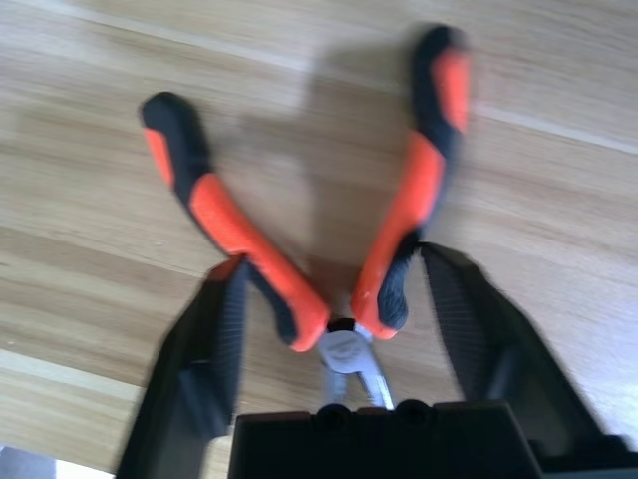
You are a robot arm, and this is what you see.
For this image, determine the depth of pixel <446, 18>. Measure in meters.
0.114 meters
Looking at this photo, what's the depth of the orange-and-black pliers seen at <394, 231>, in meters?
0.127 meters
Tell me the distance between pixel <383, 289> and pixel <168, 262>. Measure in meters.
0.080 meters
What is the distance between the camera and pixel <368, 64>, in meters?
0.122 meters
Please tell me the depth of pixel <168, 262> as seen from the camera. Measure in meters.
0.148 meters
